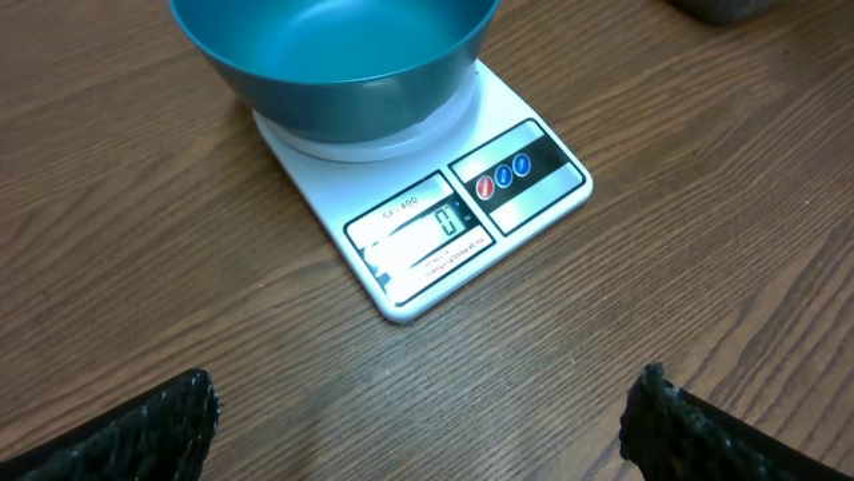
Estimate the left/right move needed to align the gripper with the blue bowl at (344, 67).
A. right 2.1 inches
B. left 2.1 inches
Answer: B. left 2.1 inches
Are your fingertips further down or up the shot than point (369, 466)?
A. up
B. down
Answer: A. up
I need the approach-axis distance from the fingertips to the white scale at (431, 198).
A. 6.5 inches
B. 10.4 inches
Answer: A. 6.5 inches
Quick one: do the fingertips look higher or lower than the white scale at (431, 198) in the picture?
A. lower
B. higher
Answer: A. lower
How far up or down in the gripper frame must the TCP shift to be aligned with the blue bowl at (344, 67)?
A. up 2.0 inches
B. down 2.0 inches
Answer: A. up 2.0 inches
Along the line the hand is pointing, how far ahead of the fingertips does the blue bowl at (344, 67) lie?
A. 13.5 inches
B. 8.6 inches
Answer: B. 8.6 inches
